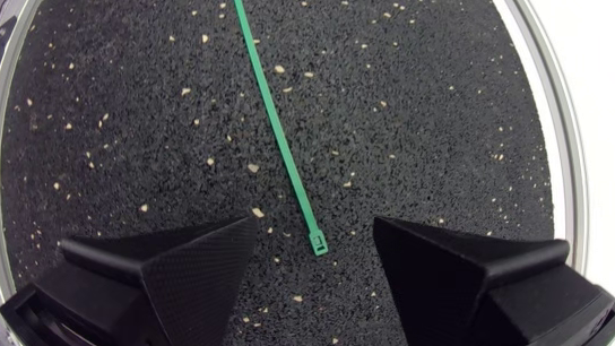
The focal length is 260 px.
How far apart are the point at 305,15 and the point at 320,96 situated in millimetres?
69

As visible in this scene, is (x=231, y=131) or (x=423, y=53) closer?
(x=231, y=131)

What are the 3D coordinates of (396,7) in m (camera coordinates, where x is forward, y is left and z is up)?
(0.184, -0.078, 0.146)

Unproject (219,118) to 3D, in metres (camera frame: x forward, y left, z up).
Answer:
(0.148, 0.054, 0.033)

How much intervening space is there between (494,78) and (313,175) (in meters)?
0.217

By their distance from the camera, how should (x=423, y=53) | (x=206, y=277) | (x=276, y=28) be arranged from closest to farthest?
(x=206, y=277) < (x=276, y=28) < (x=423, y=53)

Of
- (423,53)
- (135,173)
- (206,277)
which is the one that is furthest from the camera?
(423,53)

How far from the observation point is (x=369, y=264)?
15.7cm

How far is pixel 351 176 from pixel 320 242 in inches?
1.77

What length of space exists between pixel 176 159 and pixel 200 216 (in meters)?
0.037

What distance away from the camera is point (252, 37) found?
0.514 ft

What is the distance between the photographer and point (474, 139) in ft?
0.604

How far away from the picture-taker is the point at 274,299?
0.144 metres

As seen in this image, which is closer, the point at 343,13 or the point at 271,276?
the point at 271,276

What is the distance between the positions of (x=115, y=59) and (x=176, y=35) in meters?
0.052

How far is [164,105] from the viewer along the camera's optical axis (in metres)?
0.142

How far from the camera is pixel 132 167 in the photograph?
5.31 inches

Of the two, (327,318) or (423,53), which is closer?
(327,318)

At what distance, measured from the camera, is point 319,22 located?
0.549 ft

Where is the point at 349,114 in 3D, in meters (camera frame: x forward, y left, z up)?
(0.164, -0.028, 0.038)

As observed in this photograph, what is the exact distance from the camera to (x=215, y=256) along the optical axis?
0.078 m

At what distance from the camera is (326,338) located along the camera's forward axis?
0.146 meters

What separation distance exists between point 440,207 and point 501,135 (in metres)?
0.108
